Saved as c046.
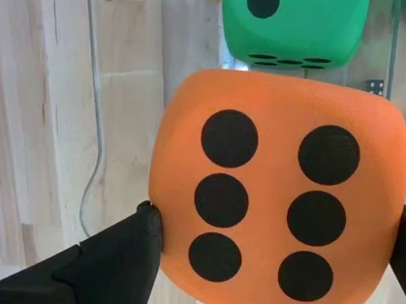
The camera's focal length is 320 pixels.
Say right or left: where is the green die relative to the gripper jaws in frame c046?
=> right
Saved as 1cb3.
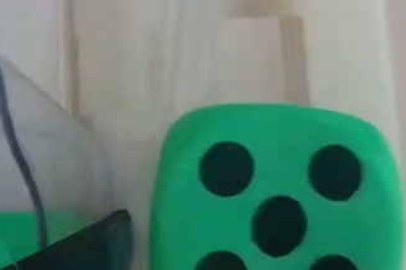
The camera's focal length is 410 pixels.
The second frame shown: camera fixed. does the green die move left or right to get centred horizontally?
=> left
